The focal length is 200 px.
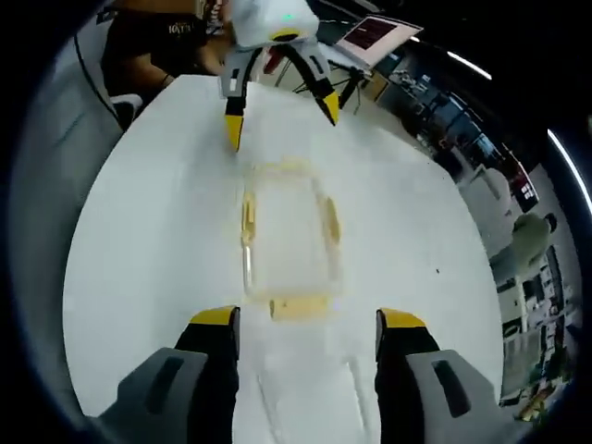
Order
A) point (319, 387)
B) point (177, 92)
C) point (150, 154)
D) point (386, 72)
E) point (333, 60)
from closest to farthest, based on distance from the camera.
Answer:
1. point (319, 387)
2. point (150, 154)
3. point (177, 92)
4. point (333, 60)
5. point (386, 72)

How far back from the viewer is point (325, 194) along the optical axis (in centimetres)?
28.8

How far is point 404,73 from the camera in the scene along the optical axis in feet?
10.87

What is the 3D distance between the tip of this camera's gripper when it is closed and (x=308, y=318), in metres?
0.07

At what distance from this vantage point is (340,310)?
8.10 inches

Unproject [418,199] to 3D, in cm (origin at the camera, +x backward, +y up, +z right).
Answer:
(-43.6, 6.5, 29.2)

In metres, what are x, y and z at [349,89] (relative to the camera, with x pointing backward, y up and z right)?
(-0.614, 0.528, 0.175)

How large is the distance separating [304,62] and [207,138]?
0.18 meters

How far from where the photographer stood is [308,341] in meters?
0.17

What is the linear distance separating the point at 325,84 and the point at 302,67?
36 mm

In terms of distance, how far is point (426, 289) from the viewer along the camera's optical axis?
287 millimetres

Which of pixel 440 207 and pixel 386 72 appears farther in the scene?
pixel 386 72

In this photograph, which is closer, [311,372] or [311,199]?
[311,372]

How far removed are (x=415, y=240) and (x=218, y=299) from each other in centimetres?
35.0

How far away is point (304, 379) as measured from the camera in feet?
0.49

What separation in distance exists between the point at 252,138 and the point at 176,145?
0.12 meters

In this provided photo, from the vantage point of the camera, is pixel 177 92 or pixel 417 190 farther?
pixel 417 190

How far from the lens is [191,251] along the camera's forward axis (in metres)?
0.17

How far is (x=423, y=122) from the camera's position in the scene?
3580 millimetres

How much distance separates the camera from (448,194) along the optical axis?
611 millimetres

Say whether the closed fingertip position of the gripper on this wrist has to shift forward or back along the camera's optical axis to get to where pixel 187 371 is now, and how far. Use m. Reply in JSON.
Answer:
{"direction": "back", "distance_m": 0.084}

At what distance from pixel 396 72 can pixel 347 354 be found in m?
5.64

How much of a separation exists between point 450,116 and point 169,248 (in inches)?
203.42

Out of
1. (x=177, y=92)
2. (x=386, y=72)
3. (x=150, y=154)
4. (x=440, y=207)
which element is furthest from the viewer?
(x=386, y=72)

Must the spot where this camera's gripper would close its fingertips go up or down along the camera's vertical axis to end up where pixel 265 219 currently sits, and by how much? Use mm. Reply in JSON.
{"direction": "up", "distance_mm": 61}

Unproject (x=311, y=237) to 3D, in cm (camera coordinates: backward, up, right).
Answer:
(-23.9, -1.5, 0.9)

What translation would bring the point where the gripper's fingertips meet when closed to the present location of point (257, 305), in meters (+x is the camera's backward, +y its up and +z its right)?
(-0.046, -0.022, -0.056)
